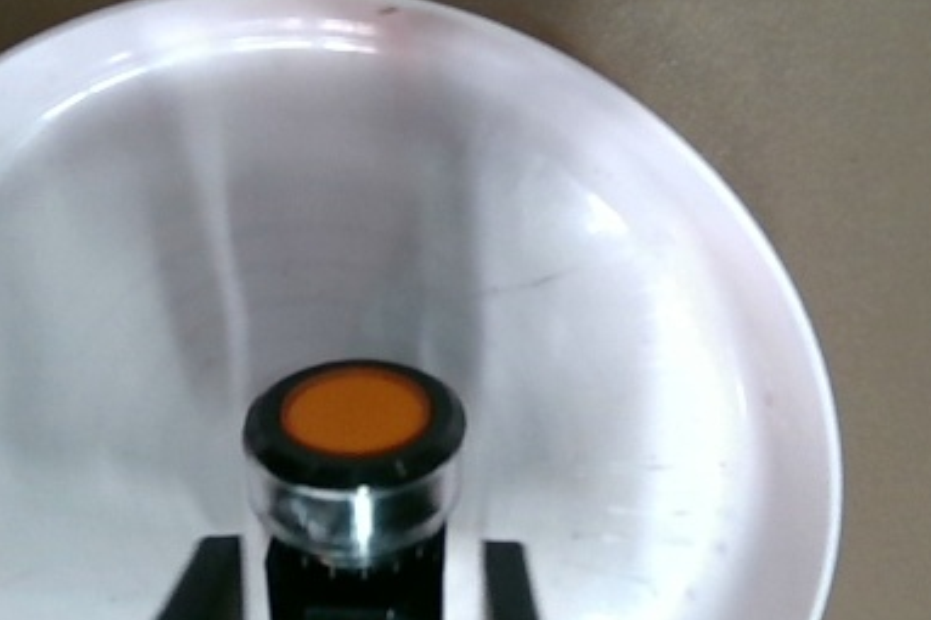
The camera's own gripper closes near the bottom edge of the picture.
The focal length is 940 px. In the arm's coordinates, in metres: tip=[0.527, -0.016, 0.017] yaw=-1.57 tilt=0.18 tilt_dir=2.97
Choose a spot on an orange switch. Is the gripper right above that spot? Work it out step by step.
Orange switch: pixel (356, 506)
Going straight down, the gripper lands at: (367, 597)
Offset right in the picture ≈ 0.001 m
Offset up in the picture ≈ 0.031 m
Picture right, in the arm's axes = (cos(yaw), sin(yaw)) = (cos(-1.57), sin(-1.57)) = (0.001, -1.000)
Picture up, in the arm's axes = (-sin(yaw), cos(yaw)) = (1.000, 0.001)
Move = offset right * picture right + offset up * picture up = 0.001 * (0.001, -1.000) + 0.031 * (1.000, 0.001) = (0.031, -0.001) m
Goal = tip + move = (0.527, -0.016) + (0.031, -0.001) = (0.558, -0.017) m
Length of the move = sqrt(0.031^2 + (-0.001)^2) = 0.031 m
Lined up (within 0.02 m)? 0.031 >= 0.02, so no
